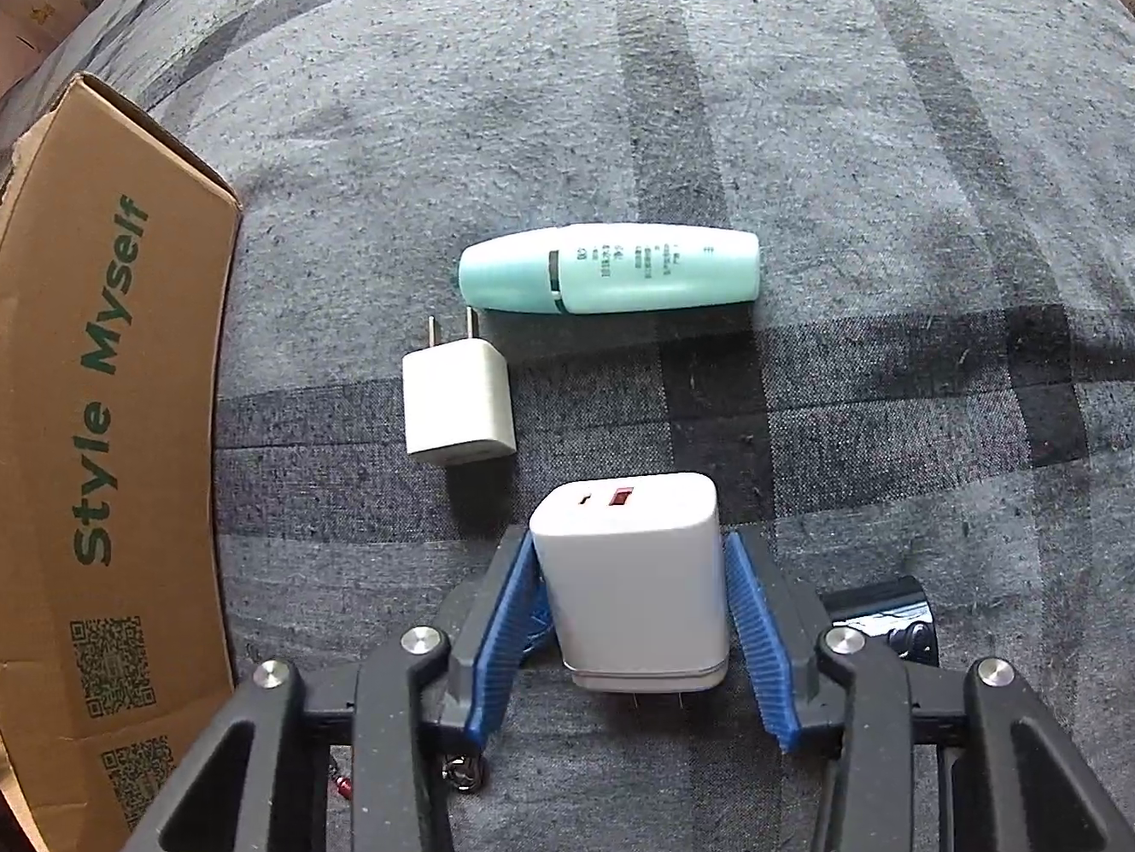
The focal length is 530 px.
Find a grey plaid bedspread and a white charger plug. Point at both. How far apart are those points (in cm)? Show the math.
Grey plaid bedspread: pixel (997, 376), depth ≈ 14.0 cm
White charger plug: pixel (632, 561), depth ≈ 10.7 cm
Gap across the image ≈ 12.4 cm
Depth gap = 14.0 - 10.7 = 3.3 cm
Total distance = √(gap across the image² + depth gap²) = √(12.4² + 3.3²) = 12.8 cm
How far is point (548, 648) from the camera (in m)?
0.142
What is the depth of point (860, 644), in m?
0.072
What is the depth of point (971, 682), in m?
0.062
